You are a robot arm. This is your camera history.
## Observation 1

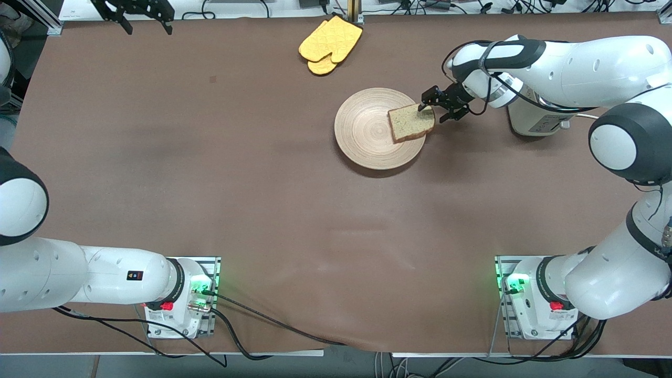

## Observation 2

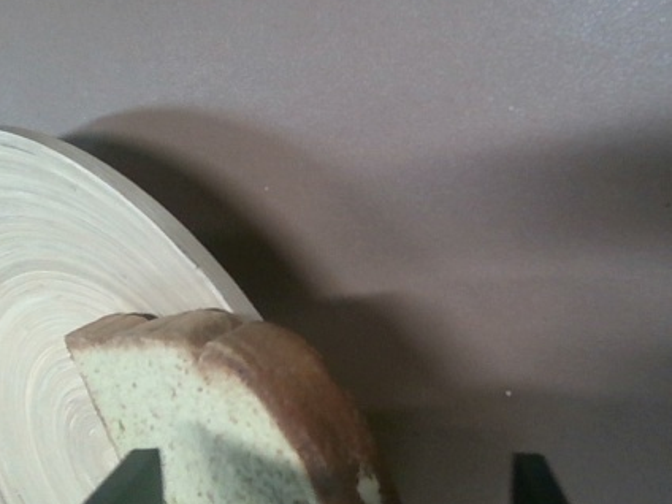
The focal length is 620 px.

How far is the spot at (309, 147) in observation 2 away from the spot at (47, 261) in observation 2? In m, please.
0.125 m
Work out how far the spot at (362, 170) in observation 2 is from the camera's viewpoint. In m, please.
0.189 m
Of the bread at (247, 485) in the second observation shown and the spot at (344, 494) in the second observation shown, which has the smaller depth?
the spot at (344, 494) in the second observation shown
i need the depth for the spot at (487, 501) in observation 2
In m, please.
0.192 m
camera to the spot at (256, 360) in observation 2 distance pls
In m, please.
0.138 m
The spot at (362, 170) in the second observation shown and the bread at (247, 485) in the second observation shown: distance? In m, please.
0.095 m
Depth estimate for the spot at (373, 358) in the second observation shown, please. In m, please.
0.204 m
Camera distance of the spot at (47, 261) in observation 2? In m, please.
0.253 m
